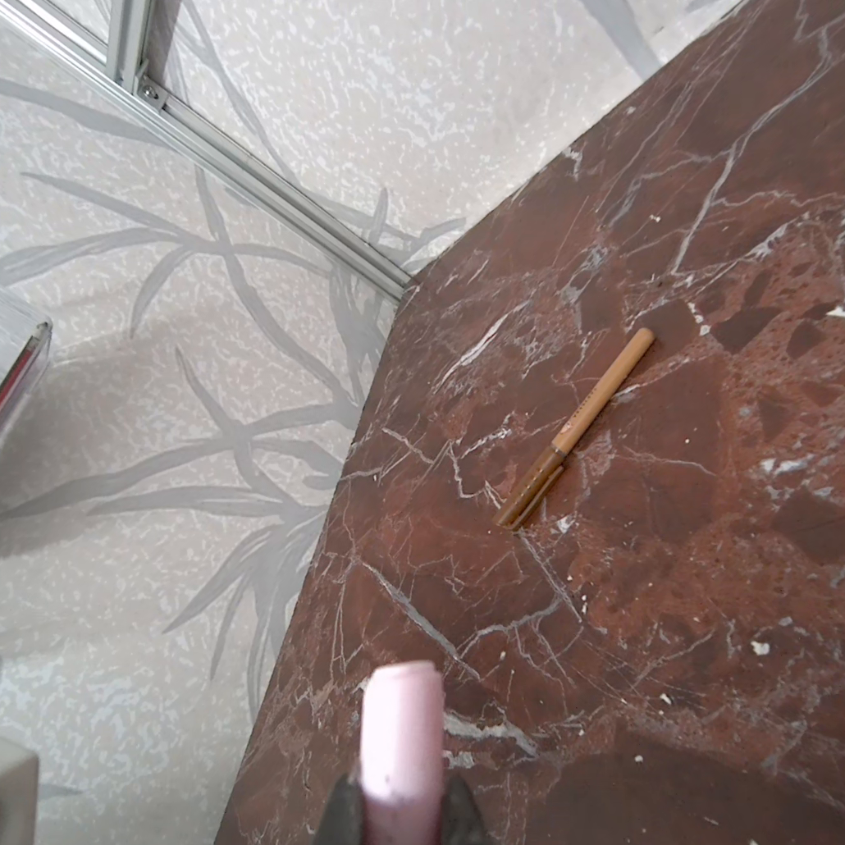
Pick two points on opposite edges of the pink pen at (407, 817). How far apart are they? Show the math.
Real size ≈ 1.1 cm
Edge pixels: (364, 817), (438, 817)
Size in the image = 438 - 364 = 74 px
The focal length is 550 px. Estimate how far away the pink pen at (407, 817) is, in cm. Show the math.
Depth = focal length · real size / size in the image = 550 · 1.1 / 74 = 8.2 cm
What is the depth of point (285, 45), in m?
0.56
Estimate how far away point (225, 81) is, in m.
0.61
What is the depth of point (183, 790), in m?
0.60
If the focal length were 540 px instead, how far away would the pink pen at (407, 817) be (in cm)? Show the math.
Depth = focal length · real size / size in the image = 540 · 1.1 / 74 = 8.0 cm
